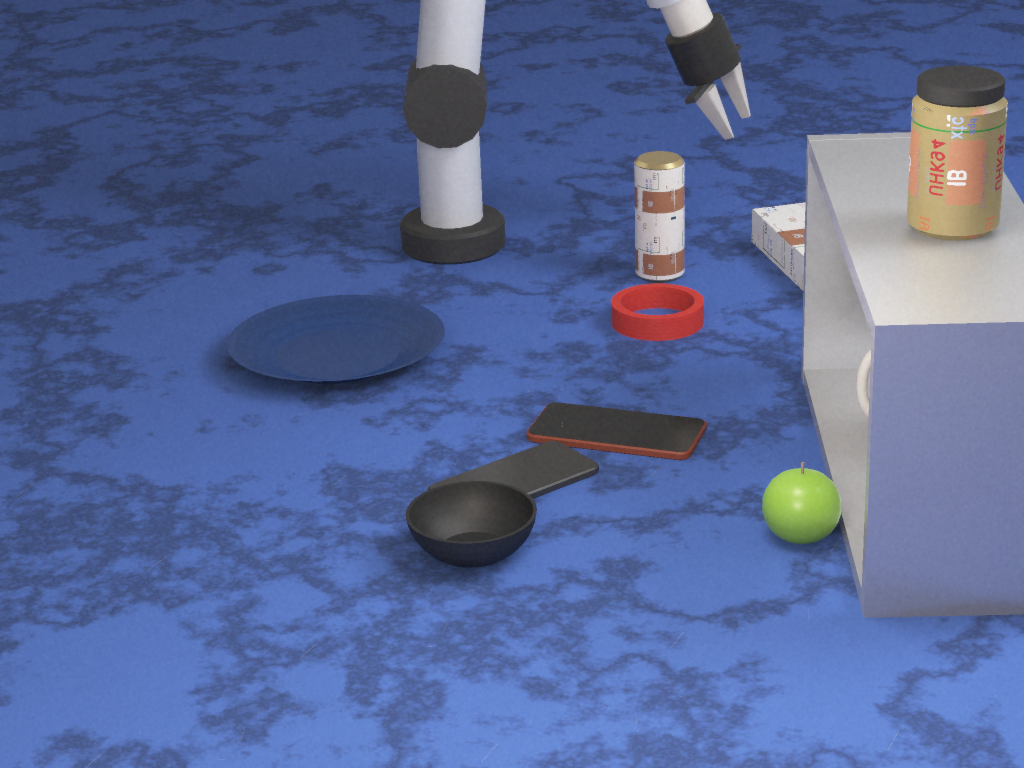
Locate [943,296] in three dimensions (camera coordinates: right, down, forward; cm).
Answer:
(31.9, -6.5, 150.3)

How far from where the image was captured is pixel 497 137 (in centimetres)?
268.2

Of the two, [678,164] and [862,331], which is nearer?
[862,331]

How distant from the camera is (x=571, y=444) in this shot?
6.036 ft

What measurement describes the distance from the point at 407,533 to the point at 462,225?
644 mm

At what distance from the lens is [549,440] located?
184.6 cm

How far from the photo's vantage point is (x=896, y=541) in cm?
153.0

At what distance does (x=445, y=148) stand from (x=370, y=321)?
24.4 centimetres

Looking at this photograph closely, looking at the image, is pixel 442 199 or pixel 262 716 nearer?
pixel 262 716

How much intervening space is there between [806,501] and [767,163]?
3.243ft

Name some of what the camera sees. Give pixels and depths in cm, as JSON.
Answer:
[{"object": "phone", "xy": [618, 430], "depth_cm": 185.2}]

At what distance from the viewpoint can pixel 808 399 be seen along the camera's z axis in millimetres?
1908

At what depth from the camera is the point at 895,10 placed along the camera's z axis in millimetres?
3197

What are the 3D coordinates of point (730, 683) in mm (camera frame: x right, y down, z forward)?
(159, 218, 1483)

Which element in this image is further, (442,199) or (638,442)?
(442,199)

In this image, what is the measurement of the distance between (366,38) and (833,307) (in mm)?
1432

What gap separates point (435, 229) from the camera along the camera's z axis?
2272 millimetres

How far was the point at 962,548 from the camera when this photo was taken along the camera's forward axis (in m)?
1.53
